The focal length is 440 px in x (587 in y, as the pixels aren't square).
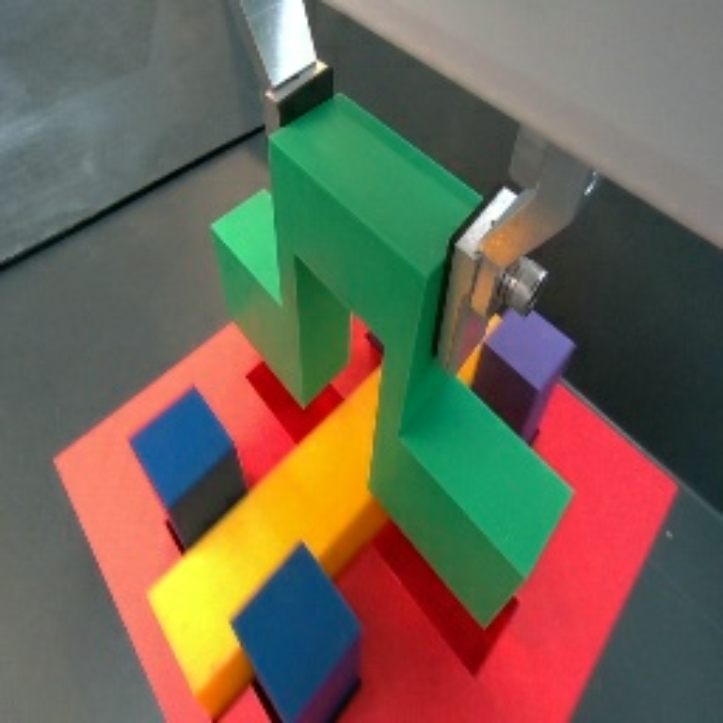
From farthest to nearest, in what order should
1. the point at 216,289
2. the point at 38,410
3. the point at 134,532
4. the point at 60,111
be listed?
1. the point at 60,111
2. the point at 216,289
3. the point at 38,410
4. the point at 134,532

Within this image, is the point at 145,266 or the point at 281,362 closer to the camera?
the point at 281,362

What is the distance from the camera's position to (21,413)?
303mm

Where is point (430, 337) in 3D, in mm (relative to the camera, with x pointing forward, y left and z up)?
(127, -22, 5)

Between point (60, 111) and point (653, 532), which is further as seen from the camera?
point (60, 111)

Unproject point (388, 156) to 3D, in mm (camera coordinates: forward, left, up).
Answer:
(128, -10, 45)

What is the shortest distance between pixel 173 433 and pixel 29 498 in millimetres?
173

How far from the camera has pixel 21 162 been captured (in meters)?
0.38

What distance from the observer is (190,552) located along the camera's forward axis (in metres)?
0.17

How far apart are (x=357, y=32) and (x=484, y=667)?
37.2 centimetres

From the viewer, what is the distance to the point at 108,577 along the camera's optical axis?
0.20 meters

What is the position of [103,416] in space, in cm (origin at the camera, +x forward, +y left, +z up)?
(30.3, 17.4, -2.9)

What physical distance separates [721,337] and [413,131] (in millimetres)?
243

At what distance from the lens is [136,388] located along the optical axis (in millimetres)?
315

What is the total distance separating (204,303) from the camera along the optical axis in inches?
14.09

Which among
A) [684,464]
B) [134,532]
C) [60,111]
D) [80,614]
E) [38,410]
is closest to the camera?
[134,532]

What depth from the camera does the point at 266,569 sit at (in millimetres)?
172

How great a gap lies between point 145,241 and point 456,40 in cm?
38.2

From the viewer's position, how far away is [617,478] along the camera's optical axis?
0.744 ft

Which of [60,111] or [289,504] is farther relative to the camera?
[60,111]

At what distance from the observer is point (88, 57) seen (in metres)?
0.41

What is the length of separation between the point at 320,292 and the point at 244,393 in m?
0.10

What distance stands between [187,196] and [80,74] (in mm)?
122
